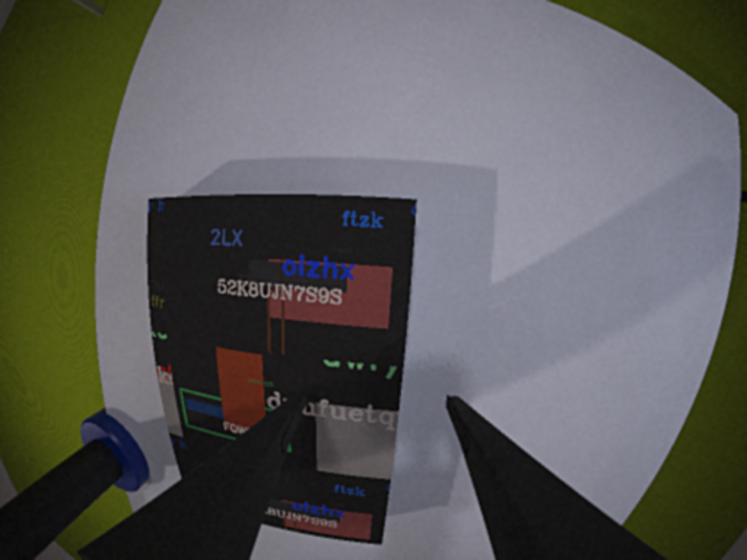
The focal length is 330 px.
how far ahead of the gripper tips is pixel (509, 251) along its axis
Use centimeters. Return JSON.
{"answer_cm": 4.1}
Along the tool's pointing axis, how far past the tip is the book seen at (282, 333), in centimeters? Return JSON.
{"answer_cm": 2.2}
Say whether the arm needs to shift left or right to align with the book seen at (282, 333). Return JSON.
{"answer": "left"}
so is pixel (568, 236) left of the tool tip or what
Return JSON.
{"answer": false}
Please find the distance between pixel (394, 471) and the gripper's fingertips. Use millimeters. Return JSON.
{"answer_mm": 99}
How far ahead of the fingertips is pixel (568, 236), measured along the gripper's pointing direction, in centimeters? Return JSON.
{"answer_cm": 3.8}
